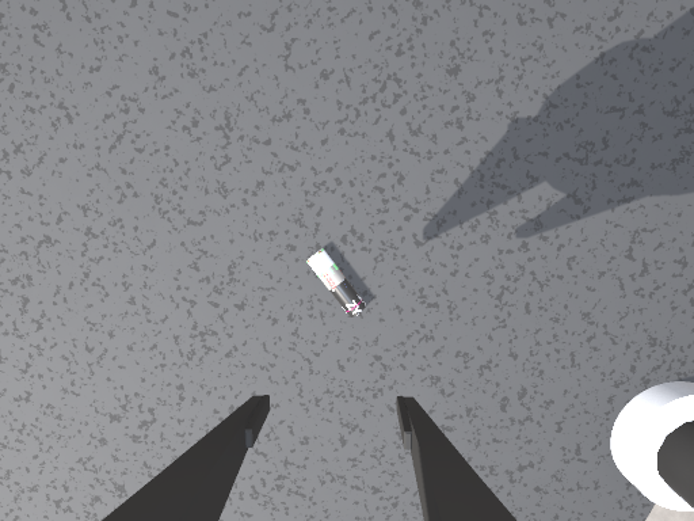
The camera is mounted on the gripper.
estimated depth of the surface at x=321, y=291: 9 in
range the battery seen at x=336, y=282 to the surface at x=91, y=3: 9 in
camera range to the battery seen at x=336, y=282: 9 in
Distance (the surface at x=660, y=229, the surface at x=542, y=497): 8 in
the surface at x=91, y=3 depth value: 8 in
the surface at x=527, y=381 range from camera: 9 in
